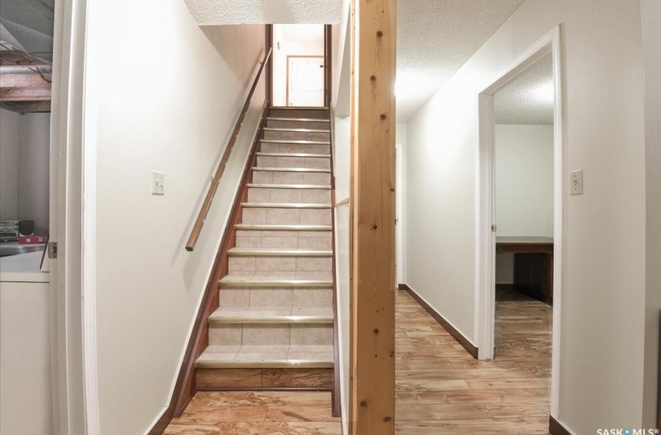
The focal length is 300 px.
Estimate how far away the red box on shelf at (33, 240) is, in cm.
106.7
